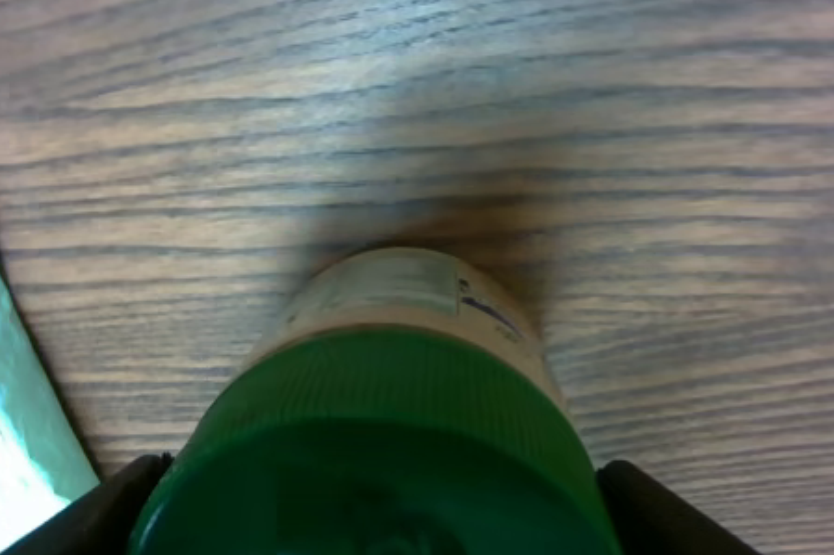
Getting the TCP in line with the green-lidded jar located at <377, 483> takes 0.1 centimetres to the left and 2.1 centimetres up.
